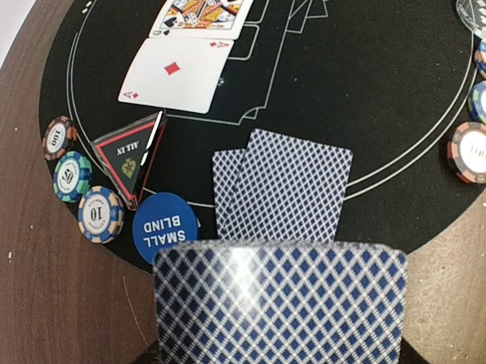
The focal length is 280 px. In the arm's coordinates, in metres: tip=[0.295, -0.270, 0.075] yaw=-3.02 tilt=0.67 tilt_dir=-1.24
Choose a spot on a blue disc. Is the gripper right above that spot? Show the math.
Blue disc: at (165, 220)
Spot straight below the gripper: (280, 324)
Offset right in the picture ≈ -0.082 m
Offset up in the picture ≈ 0.042 m
Picture right, in the arm's axes = (cos(yaw), sin(yaw)) = (cos(-3.02), sin(-3.02)) = (-0.993, -0.121)
Picture up, in the arm's axes = (-sin(yaw), cos(yaw)) = (0.121, -0.993)
Move = offset right × picture right + offset up × picture up = -0.082 × (-0.993, -0.121) + 0.042 × (0.121, -0.993) = (0.087, -0.032) m
Goal = tip + move = (0.295, -0.270) + (0.087, -0.032) = (0.382, -0.302) m
Length of the move = √(0.087² + (-0.032)²) = 0.093 m
Lined up (within 0.02 m)? 0.093 ≥ 0.02, so no
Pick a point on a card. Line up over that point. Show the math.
Card: at (175, 72)
Spot straight below the gripper: (280, 324)
Offset right in the picture ≈ -0.089 m
Offset up in the picture ≈ 0.151 m
Picture right, in the arm's axes = (cos(yaw), sin(yaw)) = (cos(-3.02), sin(-3.02)) = (-0.993, -0.121)
Picture up, in the arm's axes = (-sin(yaw), cos(yaw)) = (0.121, -0.993)
Move = offset right × picture right + offset up × picture up = -0.089 × (-0.993, -0.121) + 0.151 × (0.121, -0.993) = (0.107, -0.139) m
Goal = tip + move = (0.295, -0.270) + (0.107, -0.139) = (0.402, -0.409) m
Length of the move = √(0.107² + (-0.139)²) = 0.175 m
Lined up before moving (within 0.02 m)? 0.175 ≥ 0.02, so no
